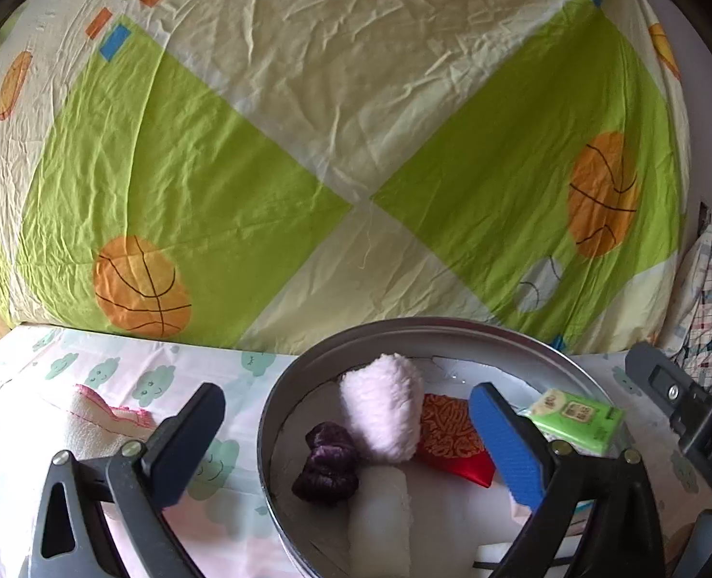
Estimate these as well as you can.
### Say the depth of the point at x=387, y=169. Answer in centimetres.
The depth of the point at x=387, y=169 is 23.2 centimeters.

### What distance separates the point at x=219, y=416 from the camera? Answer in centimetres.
The camera sees the point at x=219, y=416 at a depth of 9.5 centimeters.

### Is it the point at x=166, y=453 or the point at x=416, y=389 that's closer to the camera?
In this photo, of the point at x=166, y=453 and the point at x=416, y=389, the one closer to the camera is the point at x=166, y=453.

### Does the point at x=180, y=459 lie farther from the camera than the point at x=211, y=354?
No.

